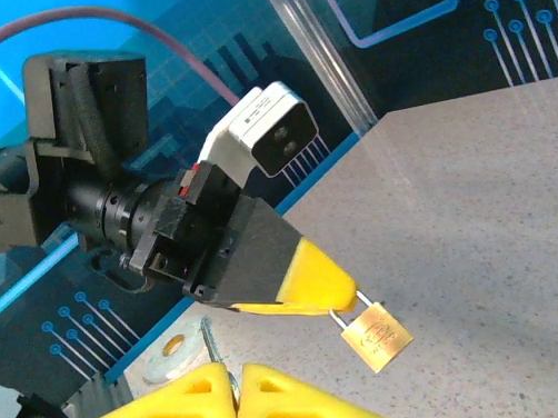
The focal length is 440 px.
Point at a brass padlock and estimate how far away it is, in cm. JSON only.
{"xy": [377, 336], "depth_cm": 20.4}
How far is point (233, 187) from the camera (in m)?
0.237
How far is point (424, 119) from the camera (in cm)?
74.1
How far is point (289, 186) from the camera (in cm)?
89.7
